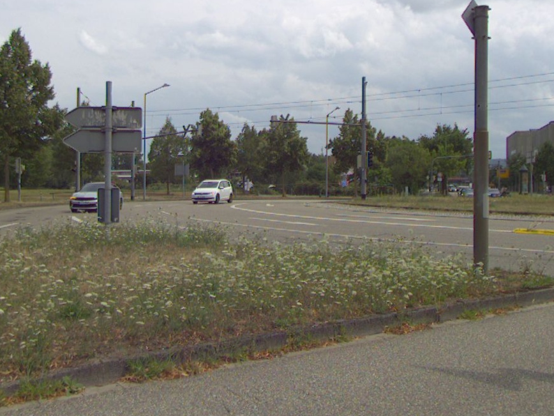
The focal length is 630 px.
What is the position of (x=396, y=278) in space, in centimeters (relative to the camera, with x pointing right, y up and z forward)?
(133, -76, 746)

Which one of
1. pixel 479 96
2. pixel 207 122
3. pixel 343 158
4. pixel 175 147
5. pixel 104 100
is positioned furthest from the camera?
pixel 343 158

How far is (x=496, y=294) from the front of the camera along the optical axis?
7.74m

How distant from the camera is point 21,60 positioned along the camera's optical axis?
130 feet

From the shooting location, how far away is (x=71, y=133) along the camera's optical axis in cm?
1348

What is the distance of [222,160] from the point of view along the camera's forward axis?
69.5 m

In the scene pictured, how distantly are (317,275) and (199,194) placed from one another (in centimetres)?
3590

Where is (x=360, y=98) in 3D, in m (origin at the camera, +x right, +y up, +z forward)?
(5.94, 7.75, 46.81)

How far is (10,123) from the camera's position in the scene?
37.0m

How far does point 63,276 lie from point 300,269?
3091 millimetres

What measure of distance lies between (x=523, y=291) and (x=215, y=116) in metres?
62.2

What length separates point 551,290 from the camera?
28.0 feet

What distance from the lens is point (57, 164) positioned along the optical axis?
63.4 m

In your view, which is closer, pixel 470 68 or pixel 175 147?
pixel 470 68

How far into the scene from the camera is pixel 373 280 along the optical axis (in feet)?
22.4

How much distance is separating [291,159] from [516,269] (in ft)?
213

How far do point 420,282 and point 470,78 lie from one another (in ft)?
10.4

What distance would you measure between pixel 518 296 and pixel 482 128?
2385 millimetres

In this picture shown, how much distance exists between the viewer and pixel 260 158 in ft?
240

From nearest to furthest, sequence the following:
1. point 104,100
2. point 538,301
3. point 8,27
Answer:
point 538,301
point 104,100
point 8,27

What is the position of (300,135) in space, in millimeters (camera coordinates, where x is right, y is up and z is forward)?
(2539, 8093, 73100)

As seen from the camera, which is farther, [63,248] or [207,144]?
[207,144]

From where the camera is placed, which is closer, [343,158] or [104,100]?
[104,100]
